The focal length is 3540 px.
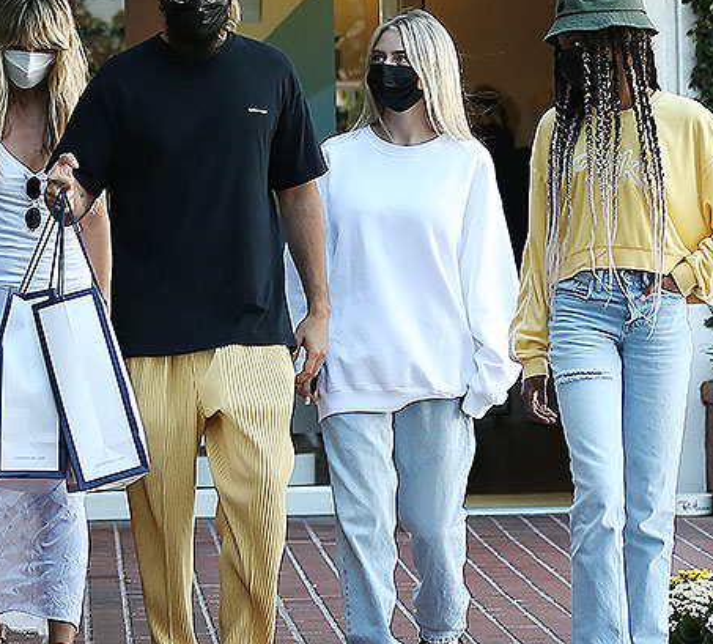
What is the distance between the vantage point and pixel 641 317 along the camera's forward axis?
921 cm

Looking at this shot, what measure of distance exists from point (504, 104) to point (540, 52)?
1.40ft

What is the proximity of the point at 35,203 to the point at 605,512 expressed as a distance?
6.67ft

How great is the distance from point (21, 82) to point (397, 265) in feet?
4.07

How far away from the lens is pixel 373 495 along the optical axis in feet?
31.8

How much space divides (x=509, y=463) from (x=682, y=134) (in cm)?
916

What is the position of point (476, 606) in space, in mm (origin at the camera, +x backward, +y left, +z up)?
(-12743, -431, -1026)

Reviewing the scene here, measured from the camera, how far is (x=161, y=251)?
30.0 ft

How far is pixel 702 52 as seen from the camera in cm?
1638

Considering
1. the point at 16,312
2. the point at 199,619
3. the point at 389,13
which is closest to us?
the point at 16,312

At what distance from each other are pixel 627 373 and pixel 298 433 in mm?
7552

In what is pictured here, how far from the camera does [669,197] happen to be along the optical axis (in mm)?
9328

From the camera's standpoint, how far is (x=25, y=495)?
10.3 metres

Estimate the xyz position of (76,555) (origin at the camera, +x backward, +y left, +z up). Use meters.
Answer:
(-10.33, 0.82, -0.68)

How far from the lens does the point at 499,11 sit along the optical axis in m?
18.1

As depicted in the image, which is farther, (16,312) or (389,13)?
(389,13)

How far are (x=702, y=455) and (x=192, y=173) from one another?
7751 mm

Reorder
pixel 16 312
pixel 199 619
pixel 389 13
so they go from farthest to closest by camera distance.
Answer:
pixel 389 13, pixel 199 619, pixel 16 312

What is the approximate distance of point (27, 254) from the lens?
33.3 ft

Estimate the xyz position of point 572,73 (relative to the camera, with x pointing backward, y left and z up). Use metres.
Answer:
(-9.41, -0.57, 0.66)

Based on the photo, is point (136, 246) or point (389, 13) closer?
point (136, 246)

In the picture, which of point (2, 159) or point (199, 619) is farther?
point (199, 619)

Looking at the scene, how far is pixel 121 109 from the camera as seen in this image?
30.0ft
